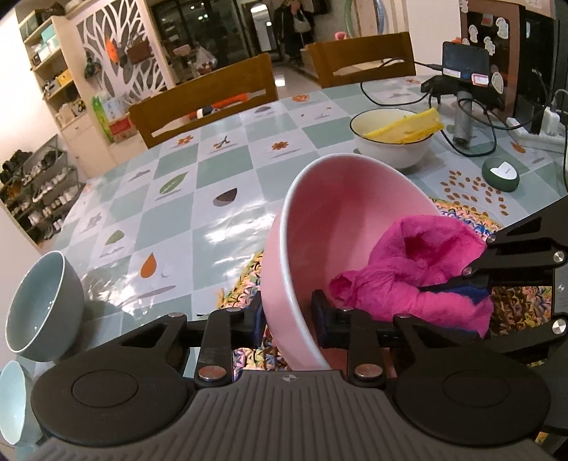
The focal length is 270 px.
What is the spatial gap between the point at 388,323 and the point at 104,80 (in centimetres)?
291.1

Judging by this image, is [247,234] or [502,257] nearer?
[502,257]

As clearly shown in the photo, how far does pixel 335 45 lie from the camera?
634 mm

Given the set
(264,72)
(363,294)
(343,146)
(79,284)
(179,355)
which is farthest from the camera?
(264,72)

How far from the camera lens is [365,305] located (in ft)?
0.52

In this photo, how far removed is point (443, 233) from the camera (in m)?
0.15

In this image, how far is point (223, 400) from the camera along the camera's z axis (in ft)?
0.16

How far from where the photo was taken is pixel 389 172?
17.0cm

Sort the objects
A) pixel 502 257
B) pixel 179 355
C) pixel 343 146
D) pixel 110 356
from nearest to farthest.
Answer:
pixel 110 356 → pixel 179 355 → pixel 502 257 → pixel 343 146

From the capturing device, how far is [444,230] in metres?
0.15

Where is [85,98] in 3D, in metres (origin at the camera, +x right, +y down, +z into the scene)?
(-1.877, -1.219, 1.633)

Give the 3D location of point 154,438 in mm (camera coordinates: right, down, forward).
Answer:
(-26, 38, 33)

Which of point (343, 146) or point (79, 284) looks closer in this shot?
point (79, 284)

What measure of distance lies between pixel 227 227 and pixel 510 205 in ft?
1.22

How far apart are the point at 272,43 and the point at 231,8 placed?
3.382 ft

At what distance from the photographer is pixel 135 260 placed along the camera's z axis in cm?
32.3

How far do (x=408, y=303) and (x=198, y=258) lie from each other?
9.43 inches

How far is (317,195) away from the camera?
0.525 ft

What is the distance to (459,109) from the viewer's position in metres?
0.32

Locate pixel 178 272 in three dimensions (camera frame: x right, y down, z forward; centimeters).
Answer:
(-13.5, 4.8, 29.3)

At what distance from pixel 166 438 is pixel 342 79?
83.4 centimetres

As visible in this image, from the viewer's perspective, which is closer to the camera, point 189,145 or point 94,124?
point 189,145

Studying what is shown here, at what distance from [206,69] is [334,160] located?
146.66 inches
